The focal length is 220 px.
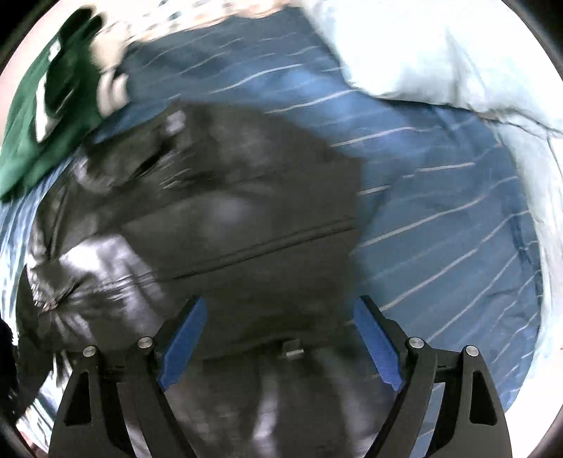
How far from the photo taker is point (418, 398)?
1.59 inches

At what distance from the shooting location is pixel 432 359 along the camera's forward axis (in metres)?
0.056

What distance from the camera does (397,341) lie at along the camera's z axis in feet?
0.229

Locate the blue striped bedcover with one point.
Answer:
(440, 218)

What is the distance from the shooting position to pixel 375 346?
80 mm

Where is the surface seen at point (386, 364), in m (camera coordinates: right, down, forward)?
(0.041, 0.049, 0.067)

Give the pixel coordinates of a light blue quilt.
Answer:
(440, 56)

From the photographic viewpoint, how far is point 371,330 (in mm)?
86

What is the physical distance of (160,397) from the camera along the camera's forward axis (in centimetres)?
4.4

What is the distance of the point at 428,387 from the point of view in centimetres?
4.3

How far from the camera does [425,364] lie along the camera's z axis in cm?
5.4
